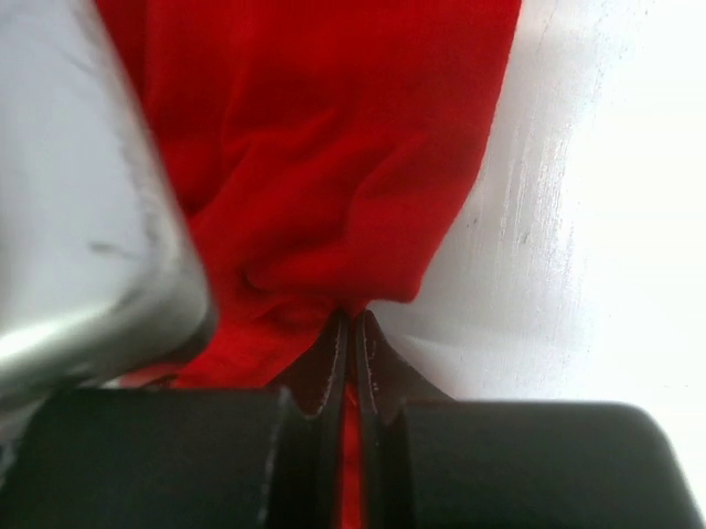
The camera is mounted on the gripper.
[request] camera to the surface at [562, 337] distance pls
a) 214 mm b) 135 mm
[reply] b)
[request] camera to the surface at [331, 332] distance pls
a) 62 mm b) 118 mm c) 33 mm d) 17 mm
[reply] b)
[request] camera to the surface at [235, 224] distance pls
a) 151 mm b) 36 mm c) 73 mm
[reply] a)
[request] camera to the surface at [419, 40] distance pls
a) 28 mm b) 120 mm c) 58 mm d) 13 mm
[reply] b)
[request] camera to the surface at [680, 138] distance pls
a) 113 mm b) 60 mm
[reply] a)
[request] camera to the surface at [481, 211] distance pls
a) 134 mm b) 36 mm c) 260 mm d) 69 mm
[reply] a)
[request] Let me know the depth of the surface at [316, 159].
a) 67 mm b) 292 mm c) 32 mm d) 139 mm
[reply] d)
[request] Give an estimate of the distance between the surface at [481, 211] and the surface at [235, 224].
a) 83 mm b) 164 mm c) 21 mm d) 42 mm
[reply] a)
